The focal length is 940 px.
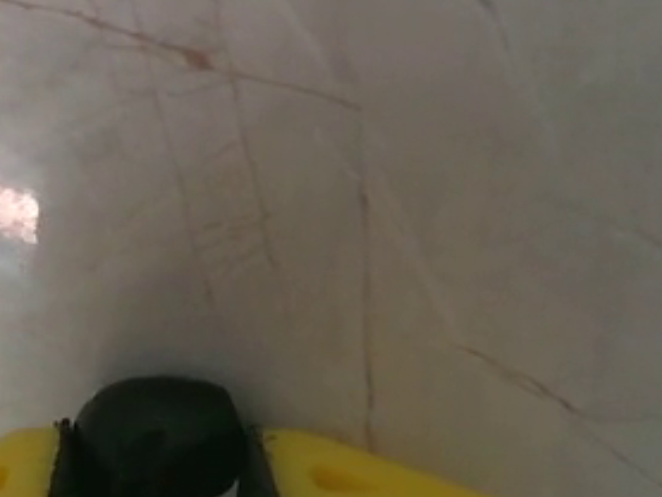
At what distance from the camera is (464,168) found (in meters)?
0.082

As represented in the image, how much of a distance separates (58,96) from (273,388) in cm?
3.5

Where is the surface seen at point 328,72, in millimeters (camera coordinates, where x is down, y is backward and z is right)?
(-15, -79, 0)

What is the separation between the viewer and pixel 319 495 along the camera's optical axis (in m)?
0.078

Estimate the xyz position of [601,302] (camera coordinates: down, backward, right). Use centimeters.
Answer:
(0.4, -8.7, 2.2)

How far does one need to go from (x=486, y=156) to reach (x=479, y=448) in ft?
0.094

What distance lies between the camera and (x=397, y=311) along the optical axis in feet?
0.290

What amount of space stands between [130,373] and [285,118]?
31mm

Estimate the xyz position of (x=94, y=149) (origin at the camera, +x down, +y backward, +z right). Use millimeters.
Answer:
(-9, -84, -22)

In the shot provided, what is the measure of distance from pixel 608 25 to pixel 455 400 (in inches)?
1.42

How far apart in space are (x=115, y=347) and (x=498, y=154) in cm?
4.0

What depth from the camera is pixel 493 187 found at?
0.083m

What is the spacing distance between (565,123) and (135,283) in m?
0.041

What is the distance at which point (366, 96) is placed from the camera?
0.080 metres

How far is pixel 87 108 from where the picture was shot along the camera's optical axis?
8.2cm

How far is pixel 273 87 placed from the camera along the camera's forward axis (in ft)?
0.263

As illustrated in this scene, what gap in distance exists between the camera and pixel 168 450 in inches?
3.40

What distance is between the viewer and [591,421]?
91 millimetres
